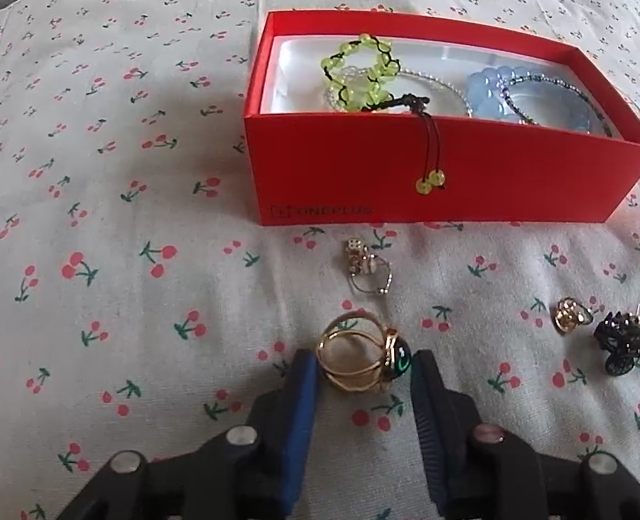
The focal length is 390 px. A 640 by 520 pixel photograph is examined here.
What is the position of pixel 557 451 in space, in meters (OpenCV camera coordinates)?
(0.080, 0.067, 0.103)

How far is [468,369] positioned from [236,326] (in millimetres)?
81

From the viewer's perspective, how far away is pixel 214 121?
188 mm

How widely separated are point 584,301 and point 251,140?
0.481ft

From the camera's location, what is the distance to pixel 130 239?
14.6 centimetres

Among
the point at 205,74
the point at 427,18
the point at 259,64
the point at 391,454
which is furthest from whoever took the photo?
the point at 205,74

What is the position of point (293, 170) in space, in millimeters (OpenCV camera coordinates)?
(-10, -32, 135)

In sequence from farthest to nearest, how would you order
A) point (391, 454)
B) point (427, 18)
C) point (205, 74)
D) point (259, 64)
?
point (205, 74)
point (427, 18)
point (259, 64)
point (391, 454)

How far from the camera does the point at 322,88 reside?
0.15 metres

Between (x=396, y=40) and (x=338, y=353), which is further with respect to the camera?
(x=396, y=40)

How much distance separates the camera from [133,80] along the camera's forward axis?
212mm

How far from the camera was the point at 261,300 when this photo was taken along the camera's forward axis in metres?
0.14

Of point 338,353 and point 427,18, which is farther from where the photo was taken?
point 427,18

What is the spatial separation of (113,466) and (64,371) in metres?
0.07

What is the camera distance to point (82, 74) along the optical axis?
0.729 feet

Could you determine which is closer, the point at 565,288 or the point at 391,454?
the point at 391,454

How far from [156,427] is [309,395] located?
5.4cm

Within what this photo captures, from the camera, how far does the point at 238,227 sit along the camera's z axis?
154 mm

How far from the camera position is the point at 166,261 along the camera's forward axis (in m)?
0.14

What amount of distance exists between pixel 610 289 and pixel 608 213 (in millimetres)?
46

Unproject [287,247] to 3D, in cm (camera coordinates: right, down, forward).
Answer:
(-1.3, -0.5, 15.2)

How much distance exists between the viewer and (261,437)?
0.08 m

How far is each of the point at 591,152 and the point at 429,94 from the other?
0.248 ft
